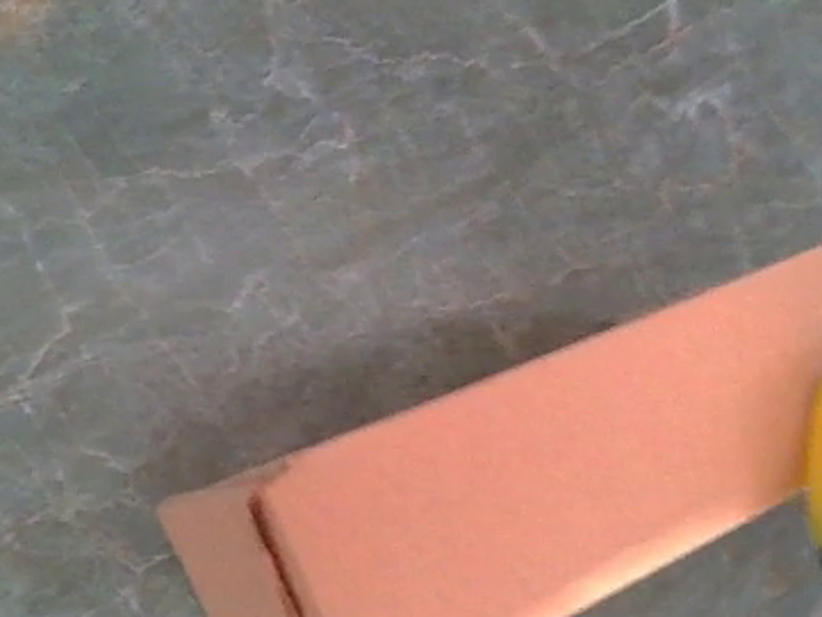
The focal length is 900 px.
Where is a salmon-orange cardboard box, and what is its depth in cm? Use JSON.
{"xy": [370, 568], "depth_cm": 13.9}
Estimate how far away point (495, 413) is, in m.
0.149
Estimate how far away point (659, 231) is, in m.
0.285
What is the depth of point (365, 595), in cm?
13.9
